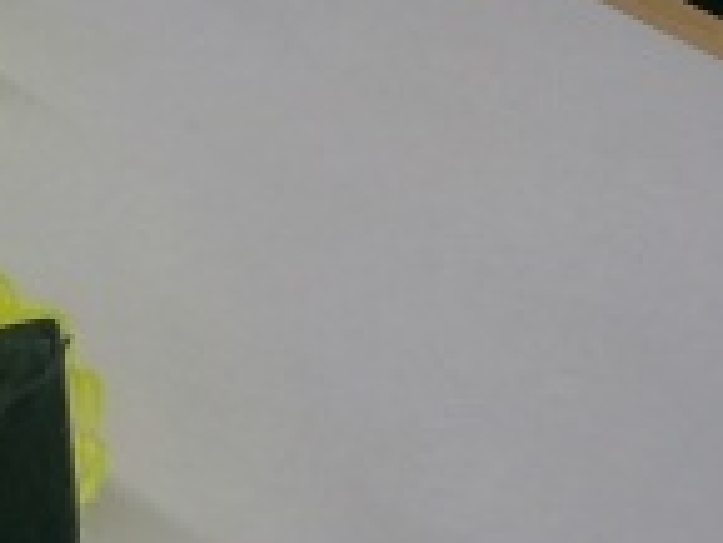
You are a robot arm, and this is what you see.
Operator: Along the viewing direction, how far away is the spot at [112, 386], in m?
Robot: 0.200m
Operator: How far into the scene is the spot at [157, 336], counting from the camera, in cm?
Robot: 21.3cm
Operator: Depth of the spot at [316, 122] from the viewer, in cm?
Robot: 29.2cm
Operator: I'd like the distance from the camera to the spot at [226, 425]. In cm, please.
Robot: 20.0cm
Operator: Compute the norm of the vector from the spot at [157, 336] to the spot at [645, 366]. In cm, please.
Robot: 10.9cm
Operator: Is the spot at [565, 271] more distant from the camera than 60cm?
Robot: No
